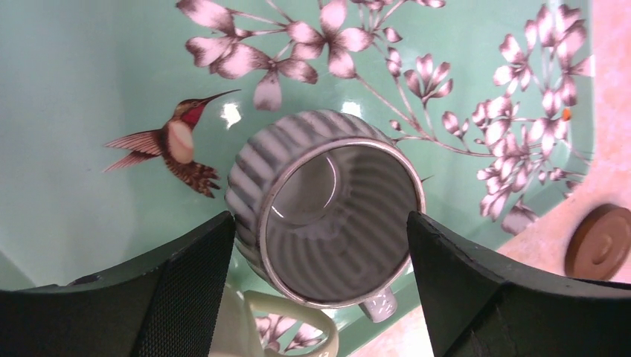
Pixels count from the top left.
1. Where does the grey-blue cup sit laterally compared with the fingertips?
3 mm to the right
2. Where does the tray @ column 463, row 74 sit laterally compared with the fingertips?
109 mm to the right
3. Where does the brown coaster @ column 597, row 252 sit laterally compared with the fingertips?
334 mm to the right
4. What distance along the pointing axis separates the jaws from the grey-blue cup?
42 mm
5. How far ahead along the tool axis is the tray from the TCP?
139 mm
